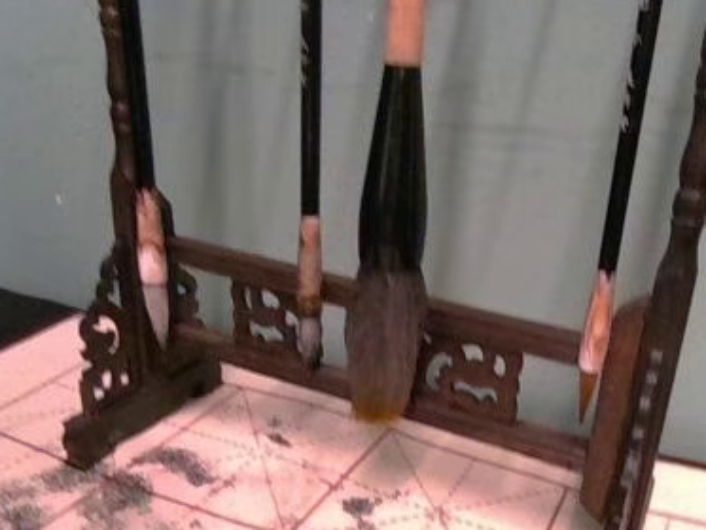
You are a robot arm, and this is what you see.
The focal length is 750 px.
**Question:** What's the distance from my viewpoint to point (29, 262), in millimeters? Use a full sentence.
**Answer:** From the viewpoint of this photo, point (29, 262) is 572 mm away.

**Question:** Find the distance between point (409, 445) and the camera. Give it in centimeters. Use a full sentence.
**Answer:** Point (409, 445) sits 38.3 cm from the camera.

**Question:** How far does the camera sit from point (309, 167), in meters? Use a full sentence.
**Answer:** Point (309, 167) appears at a camera distance of 0.297 m.

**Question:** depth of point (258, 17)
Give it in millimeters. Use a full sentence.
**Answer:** Measured from the camera, point (258, 17) is 422 mm away.

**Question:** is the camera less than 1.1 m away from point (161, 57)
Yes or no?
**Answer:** yes

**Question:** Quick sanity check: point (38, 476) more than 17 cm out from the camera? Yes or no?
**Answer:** yes

